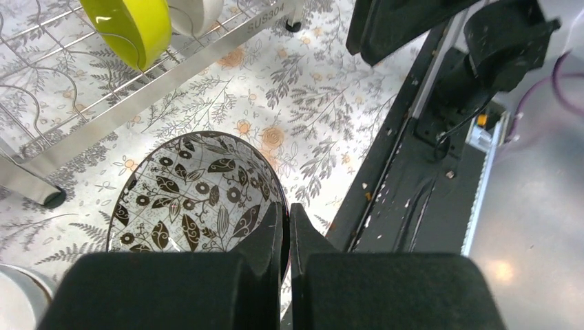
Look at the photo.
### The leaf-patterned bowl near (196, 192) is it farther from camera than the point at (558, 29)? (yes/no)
no

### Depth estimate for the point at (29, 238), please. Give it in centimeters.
28.6cm

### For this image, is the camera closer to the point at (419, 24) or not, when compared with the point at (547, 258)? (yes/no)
yes

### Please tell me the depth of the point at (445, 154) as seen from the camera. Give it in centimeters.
40.2cm

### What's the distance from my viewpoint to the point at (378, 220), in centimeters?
35.3cm

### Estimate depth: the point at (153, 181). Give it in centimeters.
18.6cm

